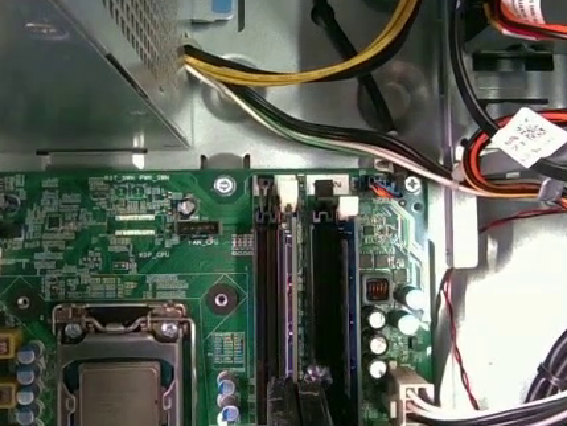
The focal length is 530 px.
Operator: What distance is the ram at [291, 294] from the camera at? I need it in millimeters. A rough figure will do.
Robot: Approximately 196 mm.
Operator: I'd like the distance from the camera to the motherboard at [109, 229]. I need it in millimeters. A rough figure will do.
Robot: Approximately 198 mm.
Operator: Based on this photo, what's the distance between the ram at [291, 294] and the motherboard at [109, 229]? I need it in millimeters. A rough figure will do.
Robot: Approximately 74 mm.
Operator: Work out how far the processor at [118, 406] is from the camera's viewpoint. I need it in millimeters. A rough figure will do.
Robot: Approximately 192 mm.
